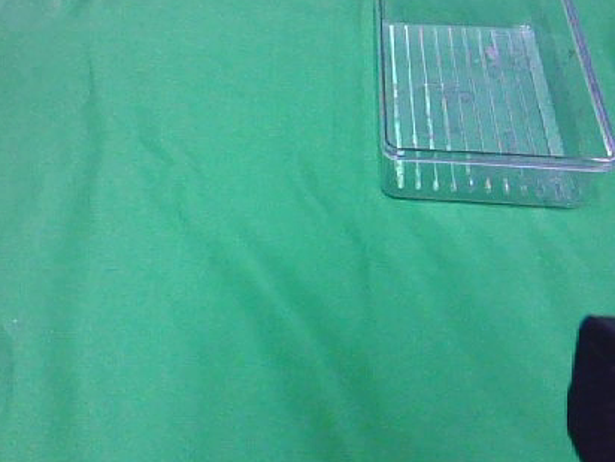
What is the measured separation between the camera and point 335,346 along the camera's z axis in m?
0.400

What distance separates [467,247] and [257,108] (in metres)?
0.170

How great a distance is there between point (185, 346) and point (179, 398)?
2.9cm

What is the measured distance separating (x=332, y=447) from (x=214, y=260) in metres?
0.124

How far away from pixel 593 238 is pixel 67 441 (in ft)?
1.035

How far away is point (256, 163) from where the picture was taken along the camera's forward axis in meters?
0.471

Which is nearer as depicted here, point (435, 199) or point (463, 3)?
point (435, 199)

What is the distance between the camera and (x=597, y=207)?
0.466m

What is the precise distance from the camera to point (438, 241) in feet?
1.456

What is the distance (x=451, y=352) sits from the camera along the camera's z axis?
1.320 ft

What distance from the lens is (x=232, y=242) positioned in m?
0.434

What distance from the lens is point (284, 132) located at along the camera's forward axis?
48.9 cm

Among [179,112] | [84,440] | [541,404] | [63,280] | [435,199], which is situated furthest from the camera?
[179,112]

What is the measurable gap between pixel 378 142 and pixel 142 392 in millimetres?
219

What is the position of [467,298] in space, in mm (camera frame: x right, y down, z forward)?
(90, 37, 422)

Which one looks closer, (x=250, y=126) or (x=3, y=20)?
(x=250, y=126)

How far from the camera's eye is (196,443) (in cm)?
36.6

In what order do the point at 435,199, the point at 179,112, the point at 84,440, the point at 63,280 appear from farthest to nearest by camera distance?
the point at 179,112
the point at 435,199
the point at 63,280
the point at 84,440

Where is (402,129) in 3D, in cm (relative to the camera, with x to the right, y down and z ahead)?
(6.4, -6.9, 49.5)

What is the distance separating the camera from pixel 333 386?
0.387 m

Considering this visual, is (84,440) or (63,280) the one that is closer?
(84,440)

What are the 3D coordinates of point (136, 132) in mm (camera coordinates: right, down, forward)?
(-114, -65, 483)

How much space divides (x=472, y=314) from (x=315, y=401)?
0.102 meters
